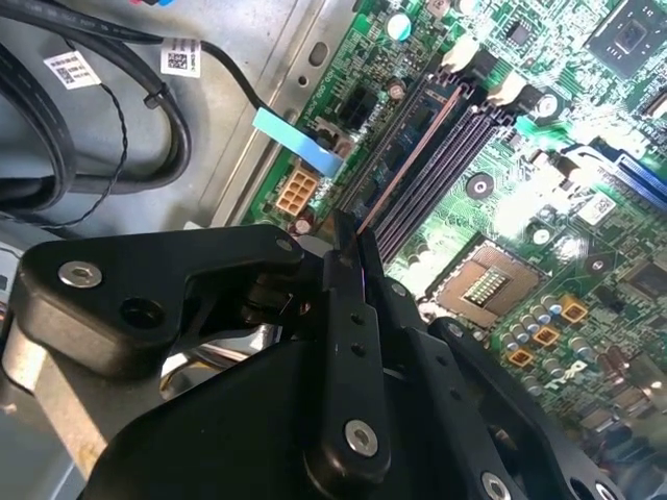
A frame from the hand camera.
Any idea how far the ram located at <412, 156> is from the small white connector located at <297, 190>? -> 4.8 cm
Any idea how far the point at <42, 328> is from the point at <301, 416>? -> 4.5 cm
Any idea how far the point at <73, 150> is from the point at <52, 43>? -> 4.3 cm
